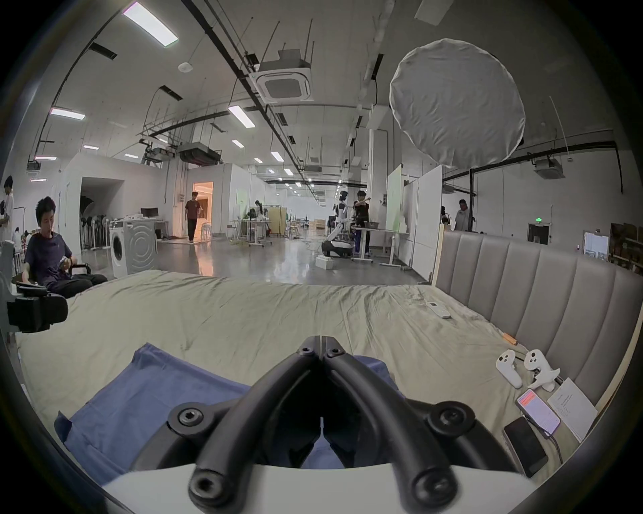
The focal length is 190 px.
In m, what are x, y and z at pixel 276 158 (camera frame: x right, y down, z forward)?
(-1.835, -3.999, 6.893)

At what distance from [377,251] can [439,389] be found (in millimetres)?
5131

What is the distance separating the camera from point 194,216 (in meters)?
5.082

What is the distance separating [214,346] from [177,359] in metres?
0.117

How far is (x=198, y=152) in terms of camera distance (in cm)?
504.8

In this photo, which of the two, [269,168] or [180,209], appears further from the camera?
[269,168]

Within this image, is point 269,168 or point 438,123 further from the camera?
point 269,168

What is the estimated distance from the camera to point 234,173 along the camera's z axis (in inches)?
252.25

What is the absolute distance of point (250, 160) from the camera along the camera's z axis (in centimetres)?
701.3

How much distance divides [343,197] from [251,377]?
14.127 ft

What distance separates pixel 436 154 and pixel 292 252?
399.4 centimetres

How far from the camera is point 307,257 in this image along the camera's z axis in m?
4.264

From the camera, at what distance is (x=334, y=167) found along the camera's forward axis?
743.8 cm

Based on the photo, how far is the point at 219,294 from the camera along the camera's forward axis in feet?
2.544

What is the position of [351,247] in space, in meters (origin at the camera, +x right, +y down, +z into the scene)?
(0.667, -0.221, 4.244)

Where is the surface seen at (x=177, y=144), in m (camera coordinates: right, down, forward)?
(-5.446, -4.264, 4.983)

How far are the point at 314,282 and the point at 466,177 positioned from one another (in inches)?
341.86

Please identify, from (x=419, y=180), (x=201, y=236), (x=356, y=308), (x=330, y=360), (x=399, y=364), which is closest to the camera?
(x=330, y=360)

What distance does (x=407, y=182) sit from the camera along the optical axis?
3.796 metres

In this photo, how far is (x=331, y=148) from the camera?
6981mm

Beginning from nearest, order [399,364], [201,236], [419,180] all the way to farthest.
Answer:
1. [399,364]
2. [419,180]
3. [201,236]

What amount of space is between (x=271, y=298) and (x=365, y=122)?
6947 mm

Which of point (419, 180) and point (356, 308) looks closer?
point (356, 308)
